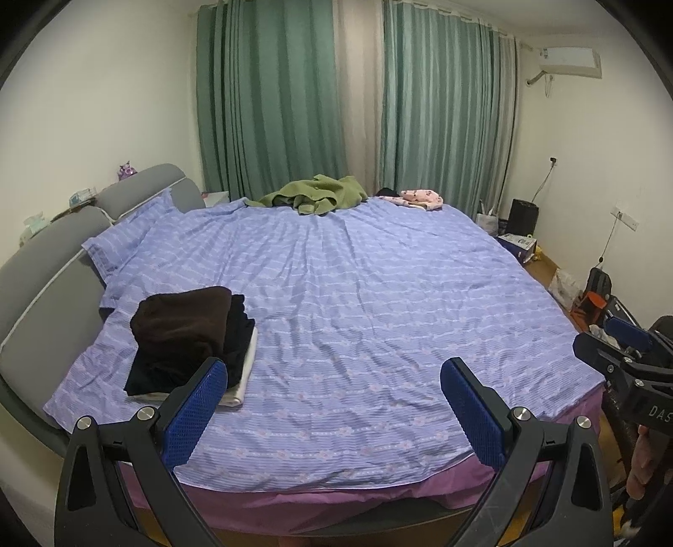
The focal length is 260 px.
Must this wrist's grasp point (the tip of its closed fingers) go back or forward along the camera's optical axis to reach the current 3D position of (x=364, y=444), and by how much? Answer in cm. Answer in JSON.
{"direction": "forward", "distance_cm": 33.1}

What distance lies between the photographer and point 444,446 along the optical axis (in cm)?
44.1

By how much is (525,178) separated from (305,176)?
243.4 cm

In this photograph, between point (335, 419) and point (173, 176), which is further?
point (173, 176)

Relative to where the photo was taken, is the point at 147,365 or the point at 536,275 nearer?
the point at 147,365

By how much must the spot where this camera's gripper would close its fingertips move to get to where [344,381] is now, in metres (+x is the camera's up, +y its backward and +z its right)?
(-0.193, -0.460, 0.027)

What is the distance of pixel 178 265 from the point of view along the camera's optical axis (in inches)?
33.48

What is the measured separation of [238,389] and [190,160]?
239.6cm

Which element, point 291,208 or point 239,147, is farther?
point 239,147

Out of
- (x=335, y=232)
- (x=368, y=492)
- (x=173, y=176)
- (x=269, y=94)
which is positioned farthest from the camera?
(x=269, y=94)

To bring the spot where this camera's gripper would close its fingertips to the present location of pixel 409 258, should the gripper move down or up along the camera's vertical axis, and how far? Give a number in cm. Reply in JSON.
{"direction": "up", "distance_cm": 15.0}

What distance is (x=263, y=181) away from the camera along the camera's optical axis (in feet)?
7.672

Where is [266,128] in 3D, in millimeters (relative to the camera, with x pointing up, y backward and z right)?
(1462, -2020, -622)

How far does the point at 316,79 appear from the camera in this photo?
5.835 feet

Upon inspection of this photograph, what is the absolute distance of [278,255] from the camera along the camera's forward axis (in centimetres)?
104.1

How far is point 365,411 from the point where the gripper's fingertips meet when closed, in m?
0.468

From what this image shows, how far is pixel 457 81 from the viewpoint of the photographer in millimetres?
1708

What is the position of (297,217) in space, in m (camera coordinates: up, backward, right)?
(0.387, -1.418, -0.203)

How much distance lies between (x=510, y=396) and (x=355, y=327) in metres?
0.480

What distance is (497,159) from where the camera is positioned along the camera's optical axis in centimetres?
216.4

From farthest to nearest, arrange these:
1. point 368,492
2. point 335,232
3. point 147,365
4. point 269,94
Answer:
1. point 269,94
2. point 335,232
3. point 147,365
4. point 368,492

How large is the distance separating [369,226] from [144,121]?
180.7cm

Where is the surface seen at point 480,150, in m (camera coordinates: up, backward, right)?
(1.411, -2.110, 1.526)

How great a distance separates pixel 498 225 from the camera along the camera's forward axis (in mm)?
2466

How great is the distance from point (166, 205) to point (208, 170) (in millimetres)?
1293

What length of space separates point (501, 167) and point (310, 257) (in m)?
2.591

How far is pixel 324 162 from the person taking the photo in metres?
2.283
